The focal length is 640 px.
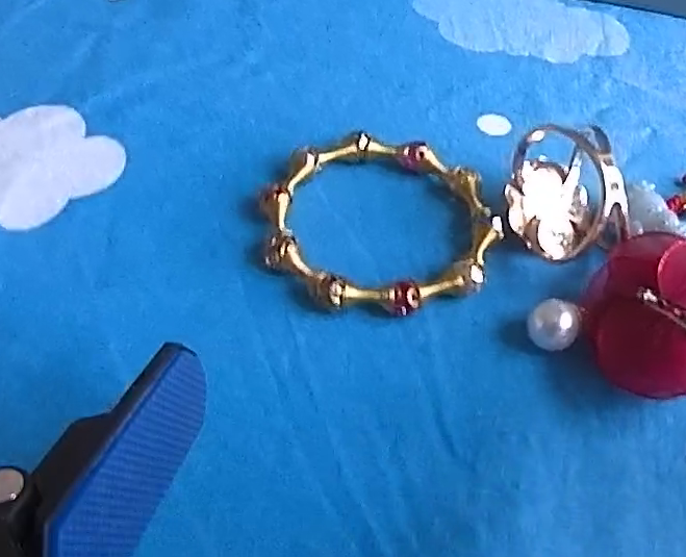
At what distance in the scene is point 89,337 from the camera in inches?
6.59

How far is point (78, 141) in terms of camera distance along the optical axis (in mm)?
212

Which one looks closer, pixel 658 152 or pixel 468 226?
pixel 468 226

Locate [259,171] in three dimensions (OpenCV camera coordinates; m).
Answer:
(-0.027, -0.034, 0.205)

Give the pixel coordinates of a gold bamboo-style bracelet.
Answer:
(383, 226)

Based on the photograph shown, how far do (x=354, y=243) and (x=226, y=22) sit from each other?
0.132m

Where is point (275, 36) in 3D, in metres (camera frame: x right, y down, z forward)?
(-0.030, -0.098, 0.251)

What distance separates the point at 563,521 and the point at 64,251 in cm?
15.6

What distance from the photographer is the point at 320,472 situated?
5.81 inches

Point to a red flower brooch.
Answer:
(662, 318)

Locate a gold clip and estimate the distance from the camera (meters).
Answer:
(563, 195), 0.182 meters

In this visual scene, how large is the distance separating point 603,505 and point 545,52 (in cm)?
19.1

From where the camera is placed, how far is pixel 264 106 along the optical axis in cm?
22.4

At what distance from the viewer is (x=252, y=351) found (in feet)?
0.547

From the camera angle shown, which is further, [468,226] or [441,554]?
[468,226]

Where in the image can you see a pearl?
(550,323)

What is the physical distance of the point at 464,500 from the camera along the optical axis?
143mm

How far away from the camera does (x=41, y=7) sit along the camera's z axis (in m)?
0.268

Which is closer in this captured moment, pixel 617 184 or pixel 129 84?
pixel 617 184

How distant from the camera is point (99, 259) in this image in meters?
0.183

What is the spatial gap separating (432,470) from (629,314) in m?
0.062
